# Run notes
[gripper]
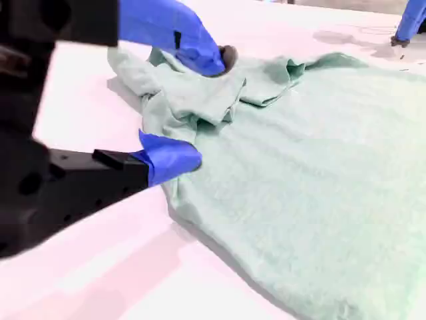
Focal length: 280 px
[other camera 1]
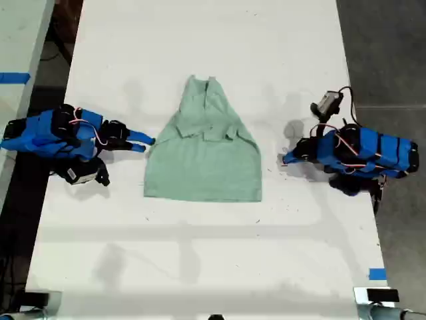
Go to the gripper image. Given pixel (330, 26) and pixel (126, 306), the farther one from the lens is pixel (330, 26).
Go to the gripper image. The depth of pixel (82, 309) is 12.4 cm.
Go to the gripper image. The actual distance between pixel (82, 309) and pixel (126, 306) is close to 1.8 cm.
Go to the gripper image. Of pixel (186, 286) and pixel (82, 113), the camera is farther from pixel (82, 113).
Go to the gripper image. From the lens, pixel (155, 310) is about 12.3 cm away.
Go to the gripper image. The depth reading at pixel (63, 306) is 12.5 cm.
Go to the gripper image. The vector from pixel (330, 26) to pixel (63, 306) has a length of 57.3 cm.
